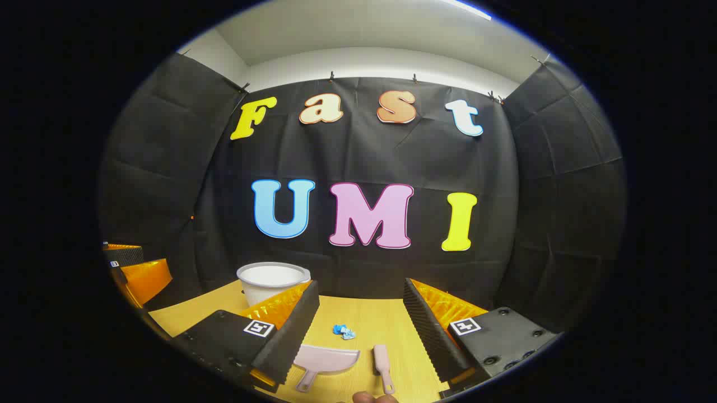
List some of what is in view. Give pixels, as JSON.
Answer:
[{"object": "small pink broom", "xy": [383, 366]}, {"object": "dustpan", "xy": [327, 359]}, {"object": "bin", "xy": [273, 281]}]

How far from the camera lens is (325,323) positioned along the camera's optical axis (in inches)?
20.68

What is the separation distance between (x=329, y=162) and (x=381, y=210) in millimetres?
342

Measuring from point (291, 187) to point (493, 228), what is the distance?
102.9cm

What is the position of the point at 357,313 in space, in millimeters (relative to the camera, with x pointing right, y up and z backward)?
(-10, -507, -626)

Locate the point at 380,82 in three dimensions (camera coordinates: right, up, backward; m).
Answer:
(0.125, 0.855, -0.850)

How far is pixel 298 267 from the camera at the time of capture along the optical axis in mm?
532

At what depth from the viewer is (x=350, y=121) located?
0.813 metres

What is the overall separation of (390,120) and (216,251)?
124.0 cm

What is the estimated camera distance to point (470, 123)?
2.593 feet

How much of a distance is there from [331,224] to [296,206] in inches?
7.21

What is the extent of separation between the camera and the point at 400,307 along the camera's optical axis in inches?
26.65

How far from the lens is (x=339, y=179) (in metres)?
0.784

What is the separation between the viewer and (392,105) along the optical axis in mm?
818

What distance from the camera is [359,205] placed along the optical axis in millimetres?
770
